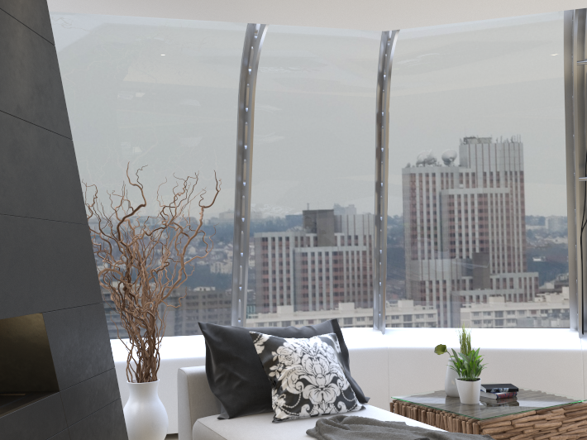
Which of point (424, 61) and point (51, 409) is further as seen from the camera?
point (424, 61)

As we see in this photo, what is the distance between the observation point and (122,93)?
18.6 feet

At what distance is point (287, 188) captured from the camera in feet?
20.2

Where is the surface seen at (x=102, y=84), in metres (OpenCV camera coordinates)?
(-1.44, -1.02, 5.63)

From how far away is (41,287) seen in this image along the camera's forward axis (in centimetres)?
345

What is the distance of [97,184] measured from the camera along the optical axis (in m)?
5.80

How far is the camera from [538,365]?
5723 millimetres

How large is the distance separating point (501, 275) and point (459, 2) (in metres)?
2.66

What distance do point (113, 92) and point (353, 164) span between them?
203 centimetres

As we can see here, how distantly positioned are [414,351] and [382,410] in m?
1.65

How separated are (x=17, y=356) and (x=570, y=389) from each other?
412 cm

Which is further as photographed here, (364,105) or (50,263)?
(364,105)

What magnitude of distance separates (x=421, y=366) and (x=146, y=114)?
3006mm

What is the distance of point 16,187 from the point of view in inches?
128

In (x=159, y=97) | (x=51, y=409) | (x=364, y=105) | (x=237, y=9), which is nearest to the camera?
(x=51, y=409)

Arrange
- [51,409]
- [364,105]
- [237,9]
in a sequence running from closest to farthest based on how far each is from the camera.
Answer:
[51,409] → [237,9] → [364,105]

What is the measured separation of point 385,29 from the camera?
193 inches

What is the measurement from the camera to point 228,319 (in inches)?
249

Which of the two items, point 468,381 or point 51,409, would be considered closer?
point 51,409

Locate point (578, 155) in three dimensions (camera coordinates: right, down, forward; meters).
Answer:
(2.16, -0.49, 5.50)

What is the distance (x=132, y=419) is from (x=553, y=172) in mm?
3745

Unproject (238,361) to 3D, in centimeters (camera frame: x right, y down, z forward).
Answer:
(-34, 87, 450)

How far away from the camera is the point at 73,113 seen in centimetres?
563
